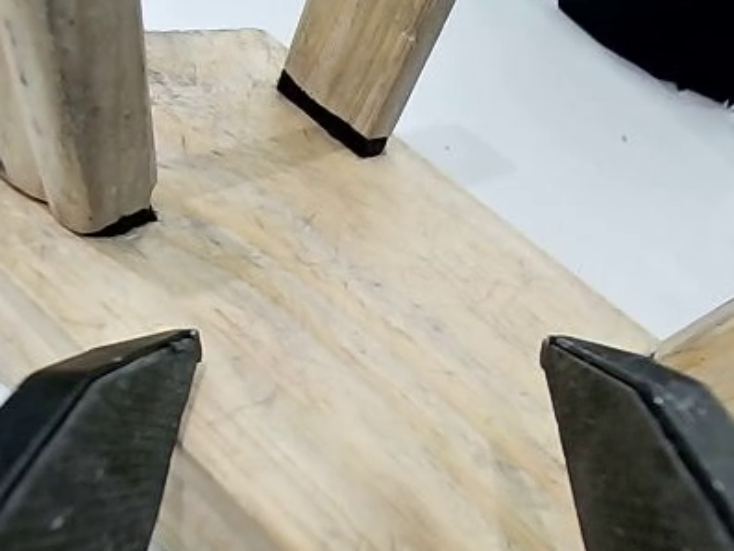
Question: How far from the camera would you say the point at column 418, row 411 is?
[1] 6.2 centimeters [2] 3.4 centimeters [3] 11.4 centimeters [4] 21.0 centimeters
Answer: [3]

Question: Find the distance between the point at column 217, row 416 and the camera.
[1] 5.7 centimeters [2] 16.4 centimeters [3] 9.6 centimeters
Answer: [3]

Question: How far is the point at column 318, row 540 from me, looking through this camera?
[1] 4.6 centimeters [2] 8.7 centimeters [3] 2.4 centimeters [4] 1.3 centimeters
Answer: [2]

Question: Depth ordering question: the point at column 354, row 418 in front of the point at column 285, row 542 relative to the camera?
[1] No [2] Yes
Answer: [1]

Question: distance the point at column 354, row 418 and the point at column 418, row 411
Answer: 1.5 centimeters

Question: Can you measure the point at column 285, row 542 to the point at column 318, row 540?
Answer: 0.5 centimeters

